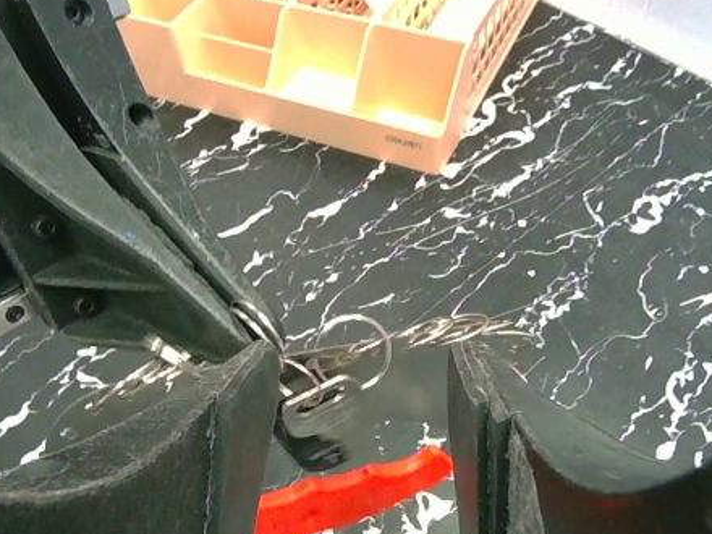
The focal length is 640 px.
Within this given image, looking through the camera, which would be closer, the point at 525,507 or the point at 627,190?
the point at 525,507

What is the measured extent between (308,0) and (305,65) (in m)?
0.054

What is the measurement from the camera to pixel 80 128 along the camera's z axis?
0.192 metres

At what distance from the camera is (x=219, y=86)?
571 millimetres

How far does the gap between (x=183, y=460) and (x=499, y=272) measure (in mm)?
403

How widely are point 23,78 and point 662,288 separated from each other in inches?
16.20

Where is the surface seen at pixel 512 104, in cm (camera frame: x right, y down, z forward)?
(14.3, -14.8, 57.6)

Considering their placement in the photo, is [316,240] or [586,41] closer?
[316,240]

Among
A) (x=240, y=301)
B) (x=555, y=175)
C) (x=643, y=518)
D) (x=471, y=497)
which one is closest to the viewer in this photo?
(x=643, y=518)

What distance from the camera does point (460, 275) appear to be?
18.29 inches

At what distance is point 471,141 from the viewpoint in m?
0.550

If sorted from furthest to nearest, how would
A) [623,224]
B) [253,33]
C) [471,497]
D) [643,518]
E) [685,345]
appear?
[253,33]
[623,224]
[685,345]
[471,497]
[643,518]

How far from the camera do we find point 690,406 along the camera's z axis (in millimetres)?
386

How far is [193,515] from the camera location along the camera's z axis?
8.4 cm

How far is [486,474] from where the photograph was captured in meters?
0.099

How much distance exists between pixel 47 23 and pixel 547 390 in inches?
13.33

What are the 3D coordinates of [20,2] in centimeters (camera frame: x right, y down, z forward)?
(-9.1, -7.2, 17.9)

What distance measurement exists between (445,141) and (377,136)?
0.185 feet

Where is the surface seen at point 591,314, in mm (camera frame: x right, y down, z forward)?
(165, 33, 434)

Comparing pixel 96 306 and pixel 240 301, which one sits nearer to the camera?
pixel 240 301

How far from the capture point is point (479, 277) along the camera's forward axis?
0.463 metres

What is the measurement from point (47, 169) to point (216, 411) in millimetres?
108

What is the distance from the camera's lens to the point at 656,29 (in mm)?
612
